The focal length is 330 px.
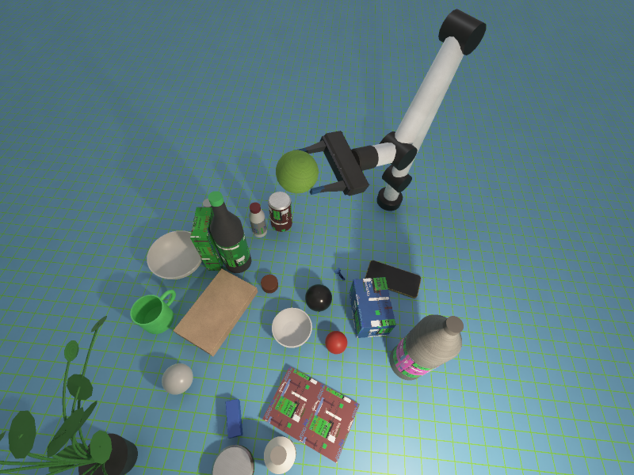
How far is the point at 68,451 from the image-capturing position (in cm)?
58.4

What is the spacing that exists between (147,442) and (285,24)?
181.5cm

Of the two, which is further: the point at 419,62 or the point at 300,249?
the point at 419,62

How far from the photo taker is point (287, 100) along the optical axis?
1.36 m

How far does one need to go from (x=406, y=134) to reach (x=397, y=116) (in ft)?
2.22

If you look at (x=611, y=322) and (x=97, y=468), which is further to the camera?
(x=611, y=322)

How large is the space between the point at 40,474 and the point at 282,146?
108.2 centimetres

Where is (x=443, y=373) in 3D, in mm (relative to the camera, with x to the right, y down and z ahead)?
(314, 338, 824)

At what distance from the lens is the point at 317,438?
72.8 cm

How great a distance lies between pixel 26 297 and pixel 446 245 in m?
1.19

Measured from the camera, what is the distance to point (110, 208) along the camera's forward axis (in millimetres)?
1049

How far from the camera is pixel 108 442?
0.61 metres

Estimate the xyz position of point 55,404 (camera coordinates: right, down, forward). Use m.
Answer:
(-0.597, 0.383, 0.757)

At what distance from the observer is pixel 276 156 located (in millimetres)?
1195

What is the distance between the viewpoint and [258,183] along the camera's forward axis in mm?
1125

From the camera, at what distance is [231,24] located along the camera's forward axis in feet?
5.45

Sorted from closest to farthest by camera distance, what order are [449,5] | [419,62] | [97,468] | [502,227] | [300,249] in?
1. [97,468]
2. [300,249]
3. [502,227]
4. [419,62]
5. [449,5]
